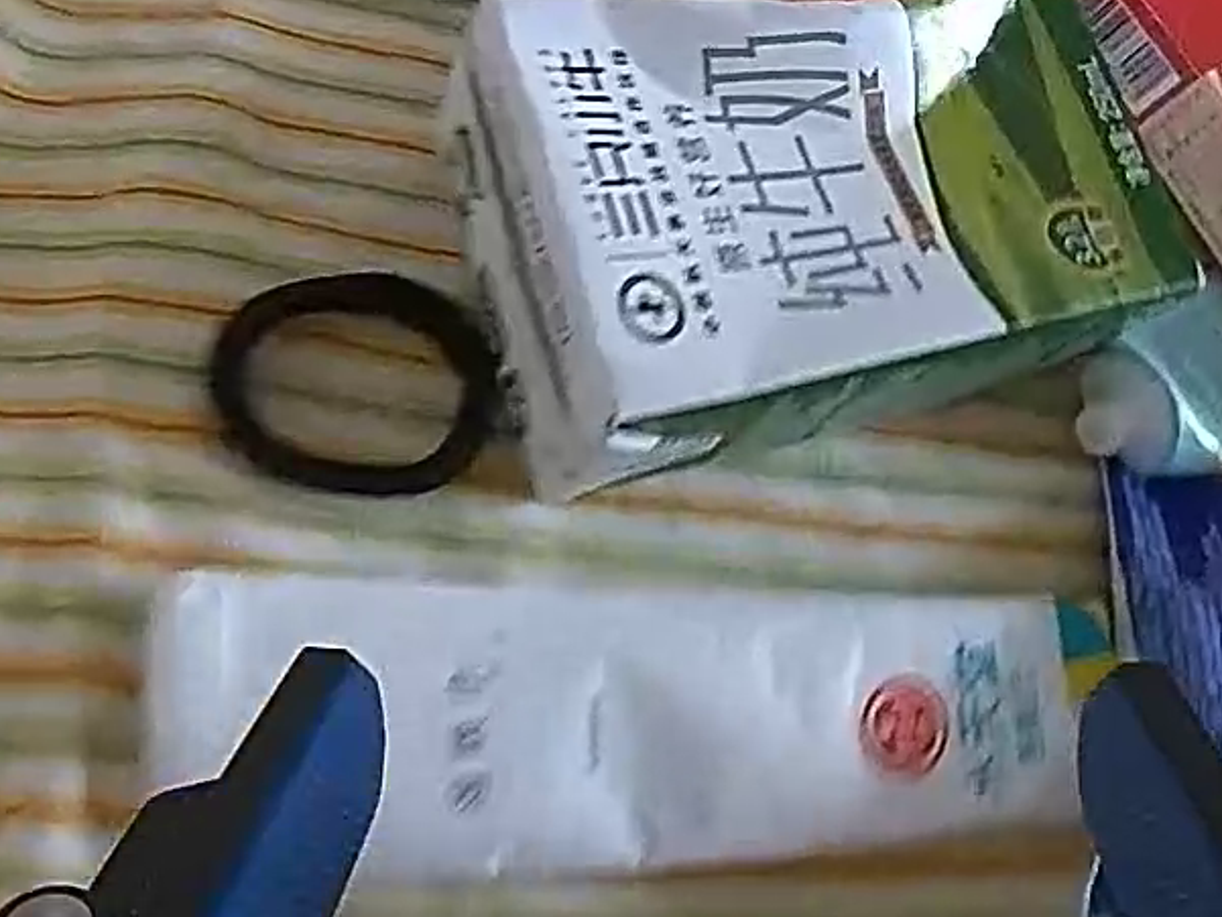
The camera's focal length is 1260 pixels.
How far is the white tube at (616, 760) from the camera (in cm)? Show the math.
Physical size ~ 4.0 cm
Edge pixels: (615, 874), (618, 585)
Size in pixels = sqrt((618 - 615)**2 + (874 - 585)**2) = 289 px
Distance from the camera = focal length * physical size / size in pixels = 1260 * 4.0 / 289 = 17.4 cm
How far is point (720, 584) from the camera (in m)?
0.188
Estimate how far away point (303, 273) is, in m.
0.183
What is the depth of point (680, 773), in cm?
16.3
